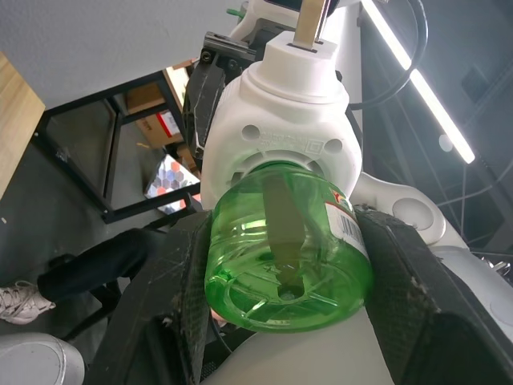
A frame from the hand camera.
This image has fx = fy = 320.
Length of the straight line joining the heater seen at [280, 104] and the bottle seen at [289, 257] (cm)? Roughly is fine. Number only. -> 4
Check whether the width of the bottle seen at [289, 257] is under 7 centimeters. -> Yes
